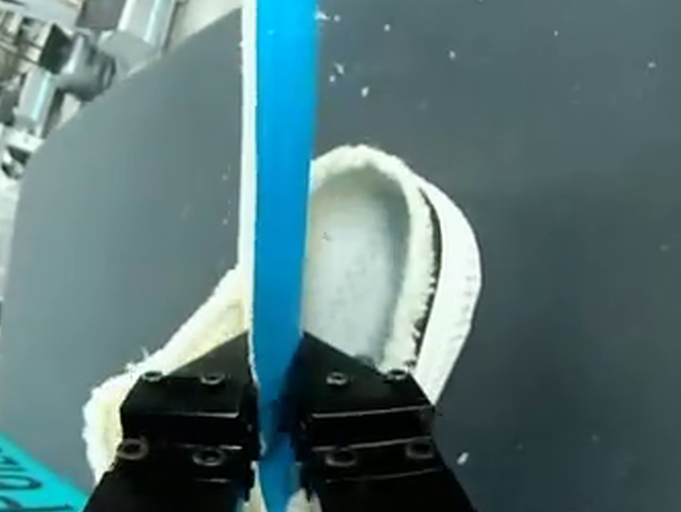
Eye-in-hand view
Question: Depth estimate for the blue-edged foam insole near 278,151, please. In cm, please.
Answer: 7.1 cm.

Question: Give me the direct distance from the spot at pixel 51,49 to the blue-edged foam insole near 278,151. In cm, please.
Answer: 245.8 cm.

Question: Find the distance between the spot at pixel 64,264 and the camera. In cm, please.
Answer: 36.7 cm.

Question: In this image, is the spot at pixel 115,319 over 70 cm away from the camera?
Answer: No.

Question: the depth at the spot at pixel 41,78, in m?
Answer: 2.311 m.

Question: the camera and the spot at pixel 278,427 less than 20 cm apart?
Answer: Yes.

